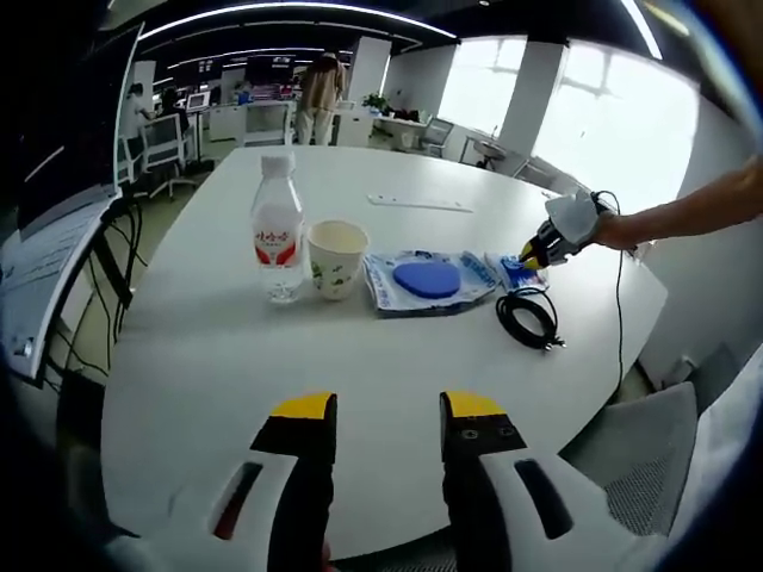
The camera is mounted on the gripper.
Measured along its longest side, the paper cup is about 98 millimetres.
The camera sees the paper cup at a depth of 310 millimetres.
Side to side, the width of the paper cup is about 56 millimetres.
